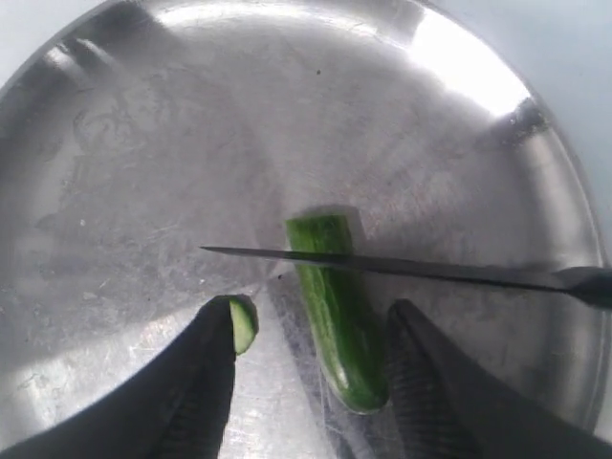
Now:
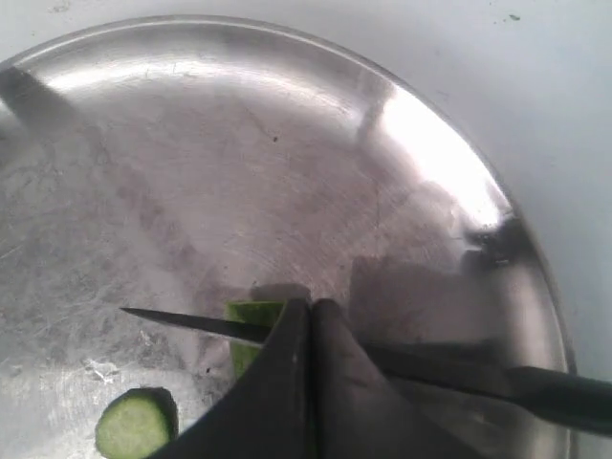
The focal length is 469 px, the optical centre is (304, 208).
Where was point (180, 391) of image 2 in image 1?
[257, 296]
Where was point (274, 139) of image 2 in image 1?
[318, 72]
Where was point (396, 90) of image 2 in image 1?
[428, 14]
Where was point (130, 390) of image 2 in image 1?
[216, 297]
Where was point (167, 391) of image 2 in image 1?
[247, 296]
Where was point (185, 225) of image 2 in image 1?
[245, 156]
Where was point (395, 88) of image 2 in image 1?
[427, 12]
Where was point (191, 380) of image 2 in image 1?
[266, 286]
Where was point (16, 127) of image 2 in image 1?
[89, 80]
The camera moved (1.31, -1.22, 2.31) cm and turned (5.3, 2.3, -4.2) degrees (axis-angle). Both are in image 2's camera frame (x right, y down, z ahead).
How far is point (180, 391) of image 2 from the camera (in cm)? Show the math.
Match in image 1: (257, 296)
Lens distortion: small
Without the rotation = (257, 296) rotated by (-5.3, -2.3, 4.2) degrees = (229, 338)
Shift in y = 338 - 391 = -53 px
Pixels from centre = 338 - 208 = 130 px
Depth = (focal length × move down - pixels from centre × move ahead) / shift = (469 × (-1.22) - 130 × 2.31) / (-53) = (-572.18 - 300.3) / (-53) = -872.48 / (-53) = 16.5 cm
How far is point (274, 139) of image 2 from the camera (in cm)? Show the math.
Match in image 1: (318, 72)
Lens distortion: small
Without the rotation = (318, 72) rotated by (-5.3, -2.3, 4.2) degrees = (307, 119)
Shift in x = 307 - 274 = 33 px
Pixels from centre = 307 - 304 = 3 px
Depth = (focal length × move right - pixels from centre × move ahead) / shift = (469 × 1.31 - 3 × 2.31) / 33 = (614.39 - 6.93) / 33 = 607.46 / 33 = 18.4 cm
